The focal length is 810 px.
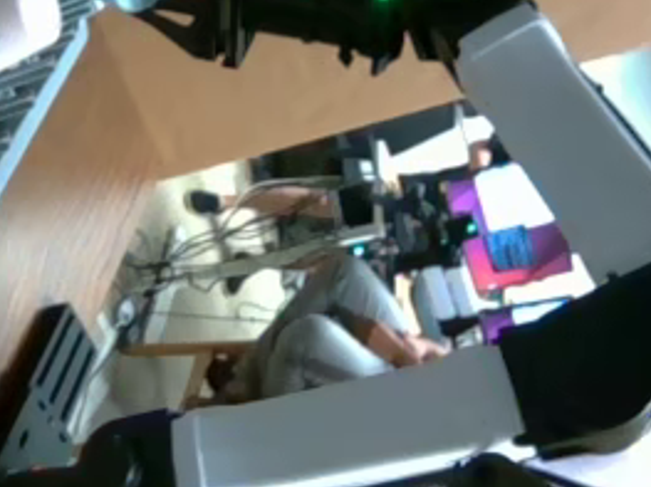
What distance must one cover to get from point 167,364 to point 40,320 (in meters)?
2.09

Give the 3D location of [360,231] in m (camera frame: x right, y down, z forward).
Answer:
(0.092, -0.039, 2.524)

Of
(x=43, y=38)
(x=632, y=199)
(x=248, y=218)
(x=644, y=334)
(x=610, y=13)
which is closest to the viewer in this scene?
(x=644, y=334)

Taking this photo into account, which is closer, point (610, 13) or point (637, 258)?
point (637, 258)

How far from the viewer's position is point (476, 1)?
20.30 inches

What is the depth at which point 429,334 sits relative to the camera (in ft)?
8.76

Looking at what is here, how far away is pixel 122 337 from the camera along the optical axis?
8.623 ft

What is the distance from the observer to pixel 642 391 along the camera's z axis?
1.375 feet

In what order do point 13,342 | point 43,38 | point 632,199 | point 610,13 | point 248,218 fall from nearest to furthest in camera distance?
point 632,199, point 43,38, point 13,342, point 610,13, point 248,218

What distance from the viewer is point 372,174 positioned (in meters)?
2.51

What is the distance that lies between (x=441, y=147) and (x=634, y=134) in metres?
2.12

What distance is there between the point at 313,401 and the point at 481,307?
92.99 inches

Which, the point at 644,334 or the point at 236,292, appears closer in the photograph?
the point at 644,334

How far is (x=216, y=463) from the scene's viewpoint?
1.585ft

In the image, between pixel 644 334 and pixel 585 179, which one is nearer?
pixel 644 334

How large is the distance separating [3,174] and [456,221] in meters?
2.12

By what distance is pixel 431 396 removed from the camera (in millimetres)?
460

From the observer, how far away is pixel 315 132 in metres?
0.98

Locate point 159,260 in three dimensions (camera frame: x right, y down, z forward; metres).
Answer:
(-0.616, 0.065, 2.921)

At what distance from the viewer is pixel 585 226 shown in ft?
1.53

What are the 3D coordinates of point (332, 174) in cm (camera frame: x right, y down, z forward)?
(1.2, -22.6, 266.1)

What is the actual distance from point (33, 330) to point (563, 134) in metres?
0.42
